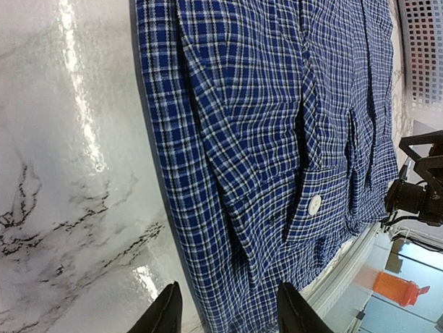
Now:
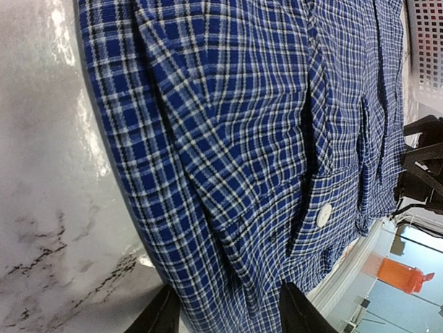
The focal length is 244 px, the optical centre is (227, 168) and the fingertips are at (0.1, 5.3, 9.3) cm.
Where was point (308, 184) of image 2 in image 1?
[301, 177]
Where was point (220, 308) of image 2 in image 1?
[224, 279]
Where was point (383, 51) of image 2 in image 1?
[372, 69]
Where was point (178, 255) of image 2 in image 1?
[195, 221]
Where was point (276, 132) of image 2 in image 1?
[275, 133]
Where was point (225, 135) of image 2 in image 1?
[236, 131]
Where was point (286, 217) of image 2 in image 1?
[282, 204]
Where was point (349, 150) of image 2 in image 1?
[336, 152]
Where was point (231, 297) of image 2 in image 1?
[234, 273]
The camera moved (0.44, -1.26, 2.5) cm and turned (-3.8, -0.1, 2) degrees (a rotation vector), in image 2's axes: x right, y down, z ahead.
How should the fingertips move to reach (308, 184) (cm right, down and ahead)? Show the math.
Same point in image 1: (301, 177)
Lens distortion: small
Without the rotation = (301, 177) rotated by (3.8, 0.1, -2) degrees = (301, 158)
Parallax in y = 158 - 184 = -26 px
Pixels from centre = 158 - 168 = -10 px
Depth = (focal length * move down - pixels from centre * move ahead) / parallax = (244 * (-1.26) - (-10) * 2.5) / (-26) = (-307.44 - (-25)) / (-26) = -282.44 / (-26) = 10.9 cm
Right of the camera ~ 3.8 cm
Down from the camera ~ 0.8 cm
Offset = (right, down, depth) - fingertips = (3.8, 0.8, 10.9) - (0.1, 5.3, 9.3) = (3.7, -4.5, 1.6) cm
Is that point where the fingertips would close? no
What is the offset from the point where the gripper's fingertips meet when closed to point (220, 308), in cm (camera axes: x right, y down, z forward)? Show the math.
Same point in image 1: (224, 279)
Lens distortion: too large to triangulate
Estimated depth ~ 9.9 cm
Right of the camera ~ -0.3 cm
Down from the camera ~ 6.3 cm
Offset = (right, down, depth) - fingertips = (-0.3, 6.3, 9.9) - (0.1, 5.3, 9.3) = (-0.4, 1.0, 0.6) cm
Is that point where the fingertips would close? maybe
